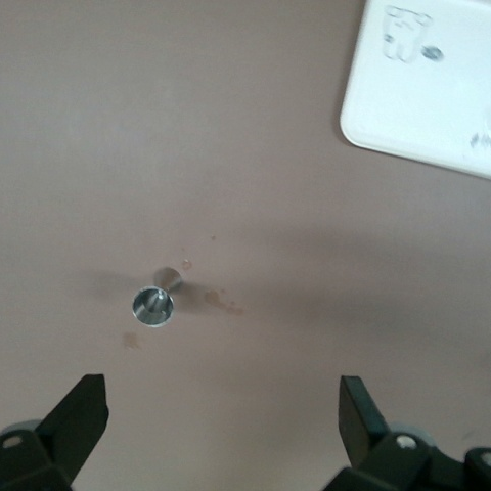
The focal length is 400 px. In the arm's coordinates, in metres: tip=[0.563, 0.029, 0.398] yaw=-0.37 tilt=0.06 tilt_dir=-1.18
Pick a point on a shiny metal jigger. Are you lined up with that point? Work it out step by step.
Shiny metal jigger: at (152, 302)
Going straight down, the gripper lands at: (228, 256)
Gap right in the picture ≈ -0.090 m
Gap up in the picture ≈ -0.037 m
Picture right, in the arm's axes = (cos(yaw), sin(yaw)) = (cos(-0.37), sin(-0.37)) = (0.932, -0.362)
Picture up, in the arm's axes = (-sin(yaw), cos(yaw)) = (0.362, 0.932)
Move = gap right * picture right + gap up * picture up = -0.090 * (0.932, -0.362) + (-0.037) * (0.362, 0.932) = (-0.097, -0.002) m
New position = tip + move = (0.563, 0.029) + (-0.097, -0.002) = (0.466, 0.027) m
Distance to move = sqrt((-0.097)^2 + (-0.002)^2) = 0.097 m
Lined up (within 0.02 m)? 0.097 >= 0.02, so no
